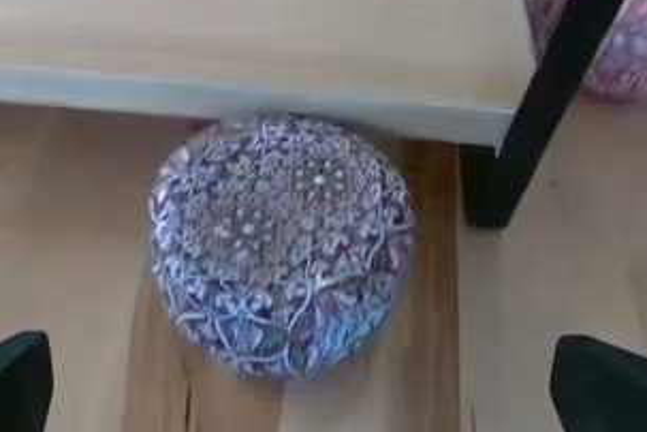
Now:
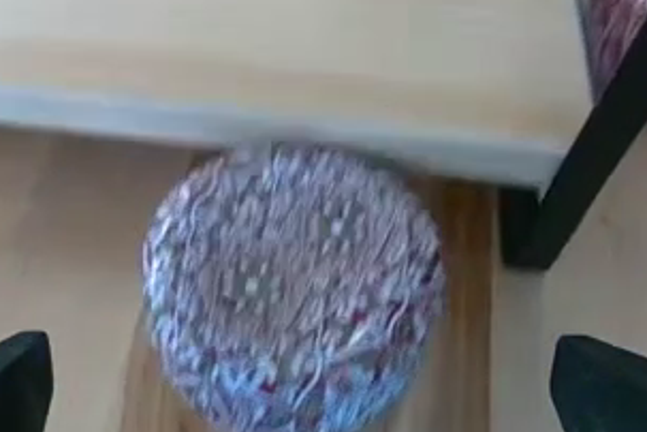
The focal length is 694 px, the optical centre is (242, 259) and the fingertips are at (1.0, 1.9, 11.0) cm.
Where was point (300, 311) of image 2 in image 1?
[291, 247]
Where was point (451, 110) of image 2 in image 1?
[414, 78]
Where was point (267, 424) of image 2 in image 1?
[264, 349]
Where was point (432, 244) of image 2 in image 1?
[402, 192]
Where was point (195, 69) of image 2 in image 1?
[186, 48]
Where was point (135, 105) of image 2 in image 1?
[128, 78]
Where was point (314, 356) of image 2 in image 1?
[305, 283]
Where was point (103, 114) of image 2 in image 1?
[99, 88]
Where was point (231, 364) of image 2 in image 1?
[232, 293]
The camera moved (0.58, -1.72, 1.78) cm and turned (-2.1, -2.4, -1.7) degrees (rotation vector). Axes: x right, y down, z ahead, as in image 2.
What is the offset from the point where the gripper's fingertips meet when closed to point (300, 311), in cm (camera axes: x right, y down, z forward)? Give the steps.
Same point in image 1: (291, 247)
Lens distortion: small
With the camera's turn undone = (291, 247) rotated by (2.1, 2.4, 1.7) degrees = (321, 223)
Shift in y = 223 − 311 = -88 px
Pixels from centre = 223 − 259 = -36 px
Depth = (focal length × move down − pixels from centre × move ahead) / shift = (694 × (-1.72) − (-36) × 1.78) / (-88) = (-1193.68 − (-64.08)) / (-88) = -1129.6 / (-88) = 12.8 cm
Right of the camera = (x − centre x) × depth / focal length = (300 − 242) × 12.8 / 694 = 1.1 cm
Down from the camera = (y − centre y) × depth / focal length = (311 − 259) × 12.8 / 694 = 1.0 cm
From the fingertips = (right, down, depth) − fingertips = (1.1, 1.0, 12.8) − (1.0, 1.9, 11.0) = (0.1, -0.9, 1.8) cm
Would closing now pinch that exact spot? no
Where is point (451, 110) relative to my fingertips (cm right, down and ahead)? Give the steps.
Same point in image 1: (414, 78)
Lens distortion: small
With the camera's turn undone = (414, 78) rotated by (2.1, 2.4, 1.7) degrees = (453, 54)
Shift in y = 54 − 110 = -56 px
Pixels from centre = 54 − 259 = -205 px
Depth = (focal length × move down − pixels from centre × move ahead) / shift = (694 × (-1.72) − (-205) × 1.78) / (-56) = (-1193.68 − (-364.9)) / (-56) = -828.78 / (-56) = 14.8 cm
Right of the camera = (x − centre x) × depth / focal length = (451 − 242) × 14.8 / 694 = 4.5 cm
Down from the camera = (y − centre y) × depth / focal length = (110 − 259) × 14.8 / 694 = -3.2 cm
From the fingertips = (right, down, depth) − fingertips = (4.5, -3.2, 14.8) − (1.0, 1.9, 11.0) = (3.5, -5.1, 3.8) cm
Would closing now pinch that exact spot? no
